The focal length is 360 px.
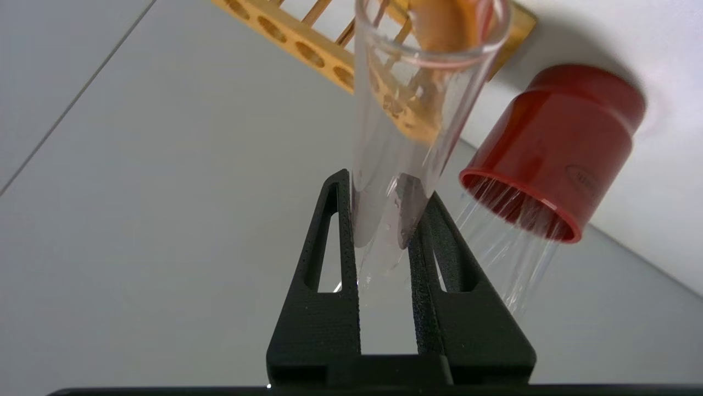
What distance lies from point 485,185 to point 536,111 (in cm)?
6.4

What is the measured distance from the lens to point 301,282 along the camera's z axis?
0.09 meters

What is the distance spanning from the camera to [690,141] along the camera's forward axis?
0.22 m

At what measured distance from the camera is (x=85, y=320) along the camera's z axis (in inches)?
16.23

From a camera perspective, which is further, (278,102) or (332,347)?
(278,102)

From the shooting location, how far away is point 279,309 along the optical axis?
1.351ft

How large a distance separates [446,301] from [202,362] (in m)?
0.42

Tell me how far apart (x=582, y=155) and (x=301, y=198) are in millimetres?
291

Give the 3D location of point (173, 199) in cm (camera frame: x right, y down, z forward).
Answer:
(-20.8, 0.5, 42.1)

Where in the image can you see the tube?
(406, 138)

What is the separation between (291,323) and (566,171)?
0.18 meters

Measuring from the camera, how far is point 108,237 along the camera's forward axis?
0.42 metres

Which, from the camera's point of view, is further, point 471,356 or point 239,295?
point 239,295

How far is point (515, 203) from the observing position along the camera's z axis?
257mm

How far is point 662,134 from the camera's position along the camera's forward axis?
224 mm

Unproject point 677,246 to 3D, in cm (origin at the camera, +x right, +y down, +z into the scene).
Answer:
(31.5, 4.8, 33.6)

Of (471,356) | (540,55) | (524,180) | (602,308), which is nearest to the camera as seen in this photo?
(471,356)

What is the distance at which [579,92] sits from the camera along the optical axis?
0.20 metres
